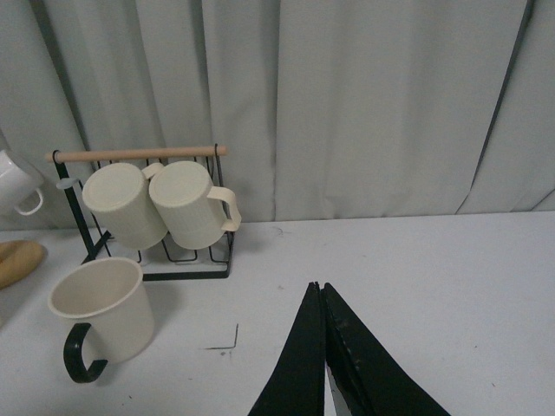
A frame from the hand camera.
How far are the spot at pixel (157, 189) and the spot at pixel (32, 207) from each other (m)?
0.256
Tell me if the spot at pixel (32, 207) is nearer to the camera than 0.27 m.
No
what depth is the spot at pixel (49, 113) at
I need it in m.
0.484
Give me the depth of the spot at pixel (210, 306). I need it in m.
0.454
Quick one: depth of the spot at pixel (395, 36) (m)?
0.449
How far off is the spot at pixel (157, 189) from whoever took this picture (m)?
0.410
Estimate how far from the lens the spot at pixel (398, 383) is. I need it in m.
0.062
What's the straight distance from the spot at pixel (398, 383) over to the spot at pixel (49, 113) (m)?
0.571
